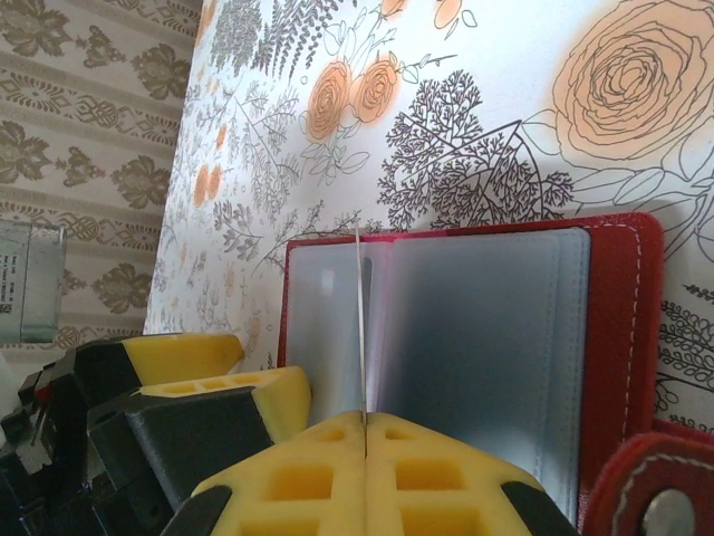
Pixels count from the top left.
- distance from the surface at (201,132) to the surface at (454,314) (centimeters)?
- That's roughly 37.0 cm.
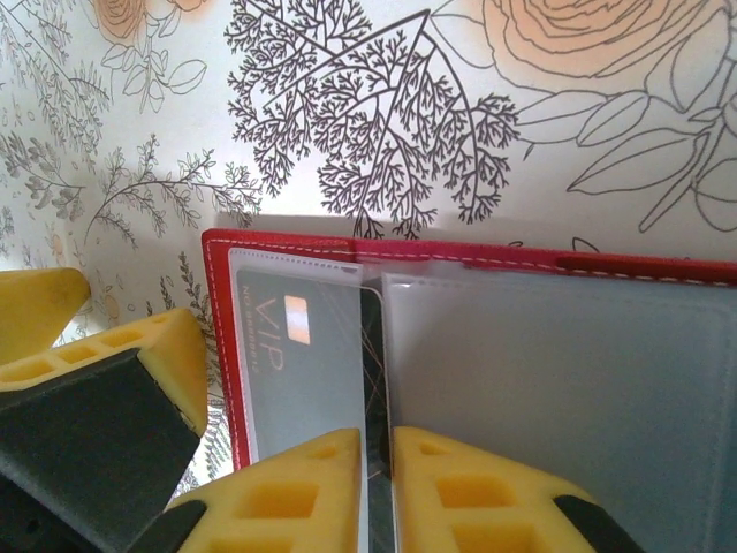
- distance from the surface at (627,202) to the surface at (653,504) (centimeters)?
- That's roughly 5.1 cm.
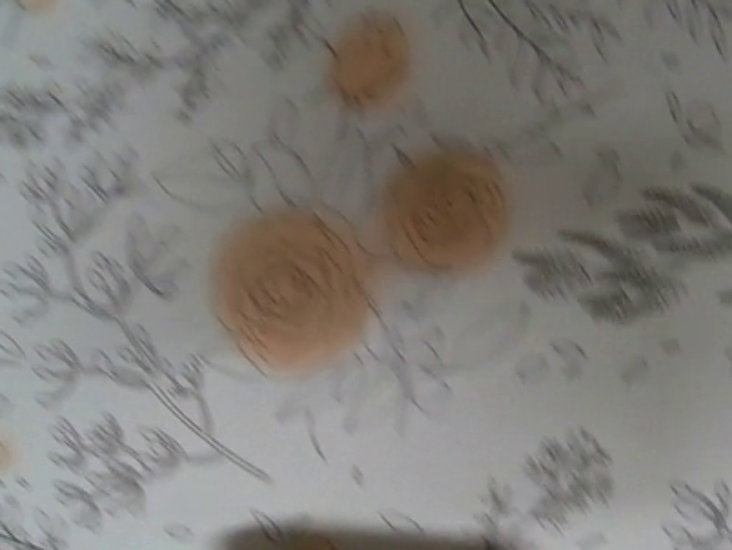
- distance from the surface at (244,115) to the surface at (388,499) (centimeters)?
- That's roughly 9.7 cm.
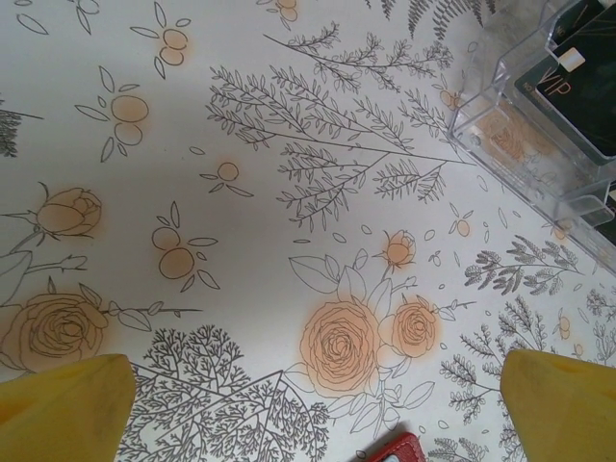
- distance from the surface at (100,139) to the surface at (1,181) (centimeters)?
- That's roughly 3.3 cm.
